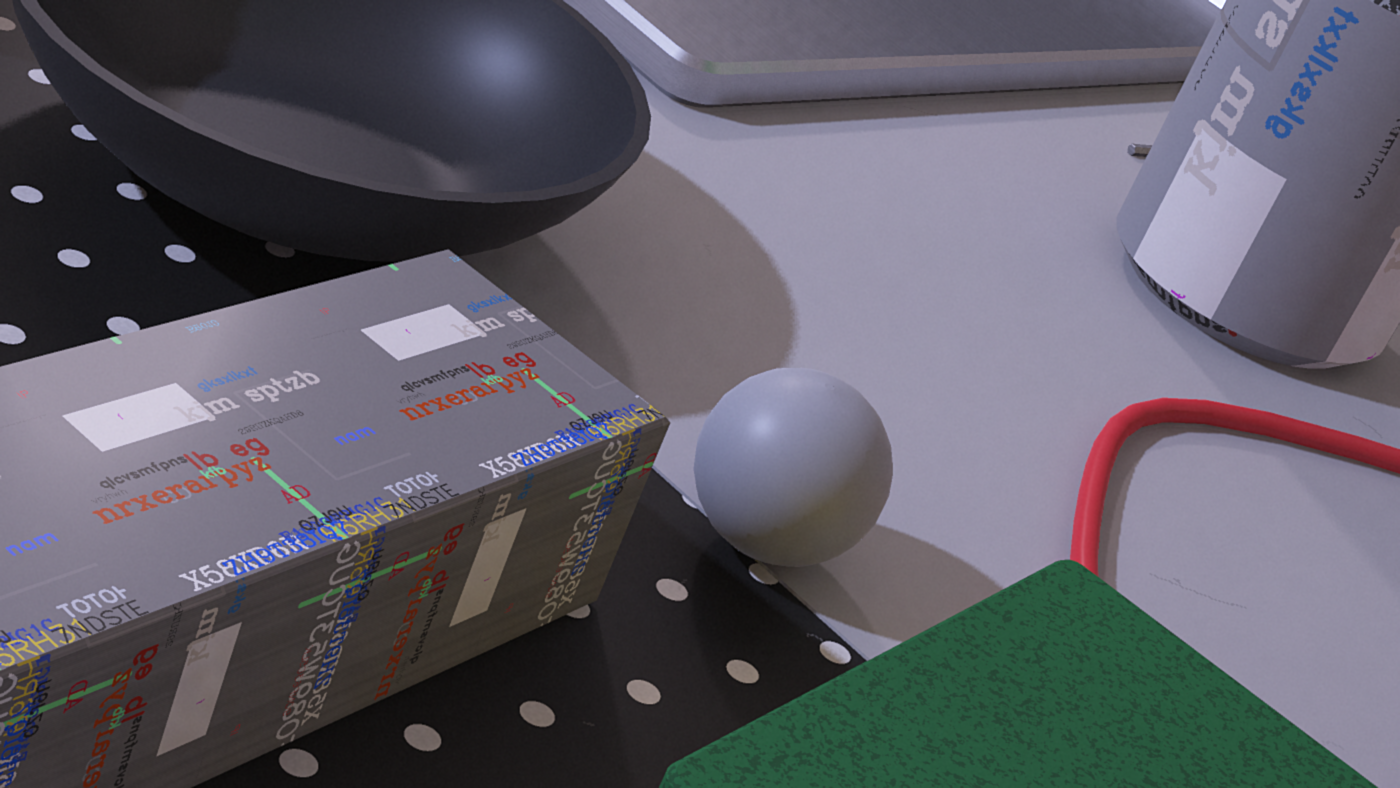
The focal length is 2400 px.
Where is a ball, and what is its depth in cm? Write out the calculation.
Position in the image: (793, 467)
Endpoints: (694, 467), (892, 467)
Size in pixels = 892 - 694 = 198 px
Real size: about 3.3 cm
Depth = focal length * real size / size in pixels = 2400 * 3.3 / 198 = 40.0 cm
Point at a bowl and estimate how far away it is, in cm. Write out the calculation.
Position in the image: (352, 113)
Endpoints: (87, 131), (649, 131)
Size in pixels = 649 - 87 = 562 px
Real size: about 10.4 cm
Depth = focal length * real size / size in pixels = 2400 * 10.4 / 562 = 44.4 cm
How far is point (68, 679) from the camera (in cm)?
27.9
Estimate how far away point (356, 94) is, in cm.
48.9
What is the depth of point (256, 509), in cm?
30.9
